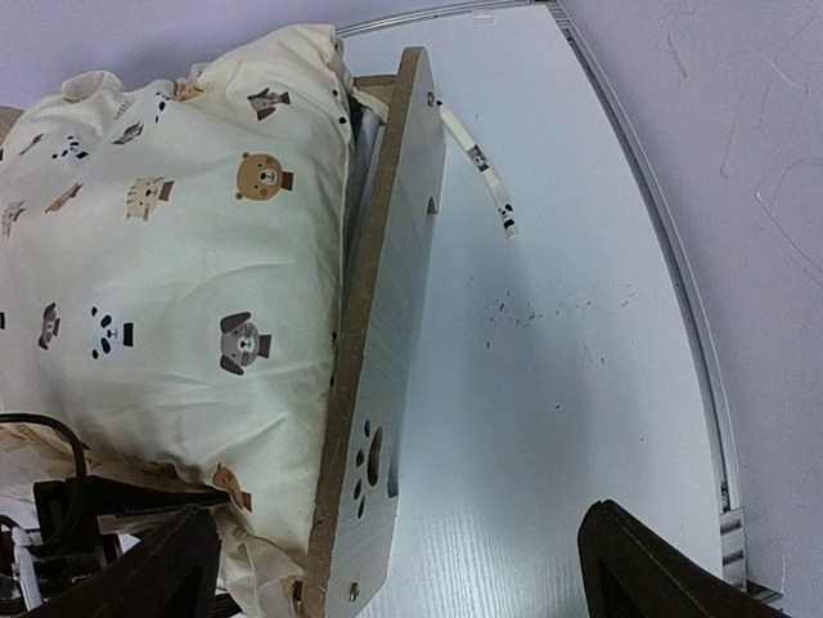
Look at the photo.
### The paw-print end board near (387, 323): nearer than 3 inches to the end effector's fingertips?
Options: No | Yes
No

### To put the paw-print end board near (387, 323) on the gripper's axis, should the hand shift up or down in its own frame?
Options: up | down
down

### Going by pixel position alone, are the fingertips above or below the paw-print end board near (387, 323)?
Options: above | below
below

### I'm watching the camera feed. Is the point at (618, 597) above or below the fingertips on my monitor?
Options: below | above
below

